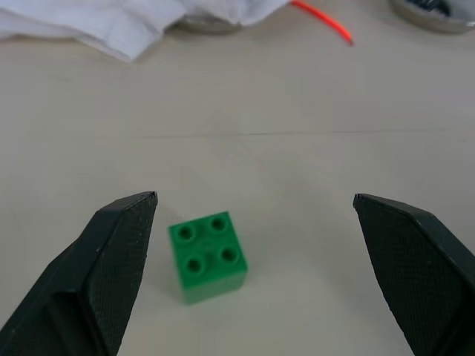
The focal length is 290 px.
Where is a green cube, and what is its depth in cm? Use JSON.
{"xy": [205, 255], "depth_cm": 14.2}
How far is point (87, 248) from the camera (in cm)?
6.2
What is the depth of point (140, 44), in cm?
29.9
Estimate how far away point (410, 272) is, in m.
0.072
